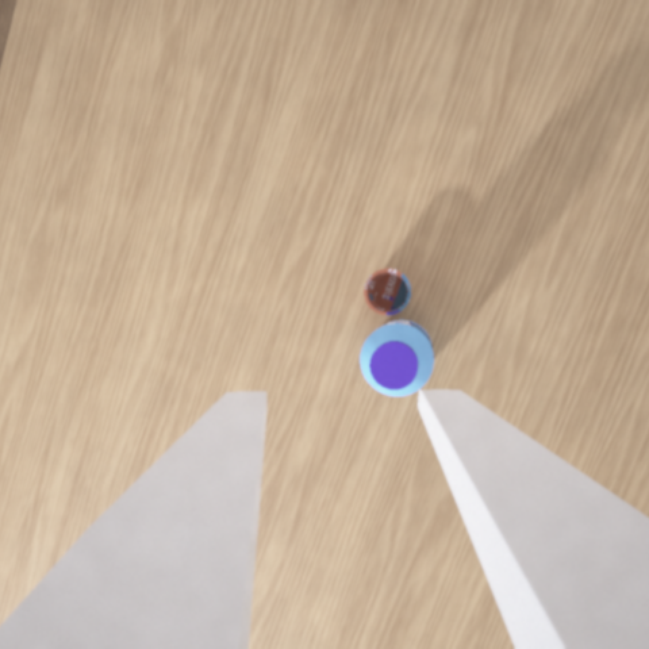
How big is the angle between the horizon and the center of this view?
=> 78 degrees
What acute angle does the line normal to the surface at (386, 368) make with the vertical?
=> 0 degrees
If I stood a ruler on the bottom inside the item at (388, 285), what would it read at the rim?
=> 1.1in
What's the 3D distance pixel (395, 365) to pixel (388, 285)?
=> 4.4in
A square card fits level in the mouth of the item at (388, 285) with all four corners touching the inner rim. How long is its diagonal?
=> 1.2in
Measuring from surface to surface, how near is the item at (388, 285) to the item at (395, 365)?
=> 0.2in
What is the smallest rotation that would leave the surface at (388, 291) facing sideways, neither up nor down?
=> 90 degrees
